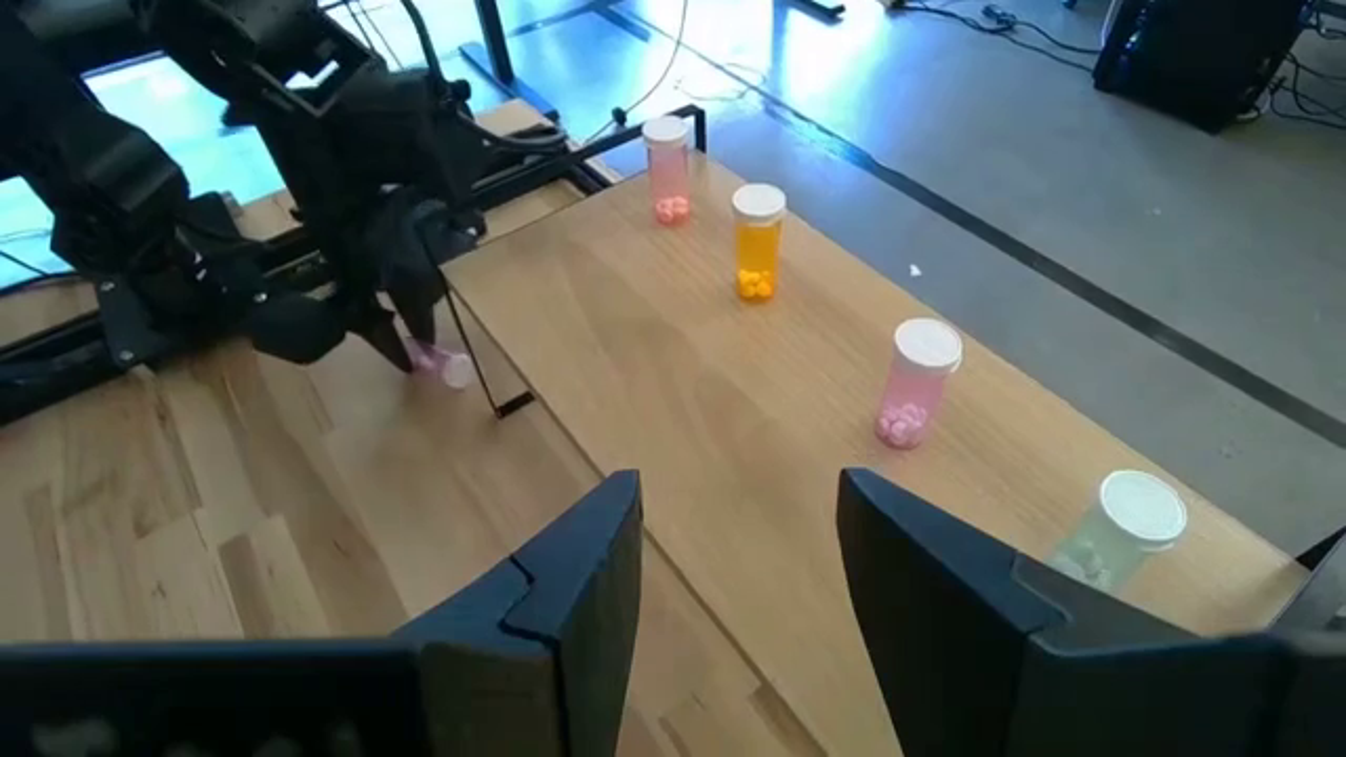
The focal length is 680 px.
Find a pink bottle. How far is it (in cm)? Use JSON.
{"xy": [928, 343], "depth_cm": 27.2}
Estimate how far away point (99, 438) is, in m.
0.518
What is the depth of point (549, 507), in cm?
46.8
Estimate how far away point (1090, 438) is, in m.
0.315
